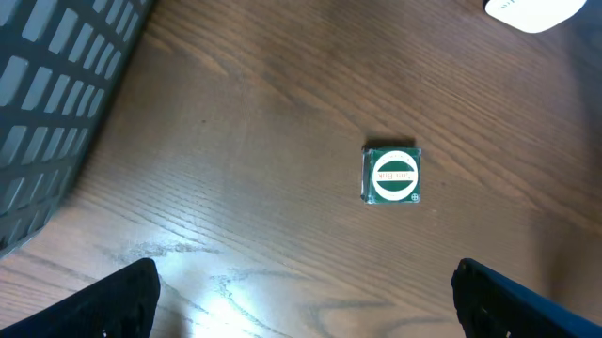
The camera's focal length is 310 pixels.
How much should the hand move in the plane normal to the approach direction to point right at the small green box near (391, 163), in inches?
3.9 right; 2.9 down
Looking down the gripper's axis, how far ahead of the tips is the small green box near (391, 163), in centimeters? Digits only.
24.0
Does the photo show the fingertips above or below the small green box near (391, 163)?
below
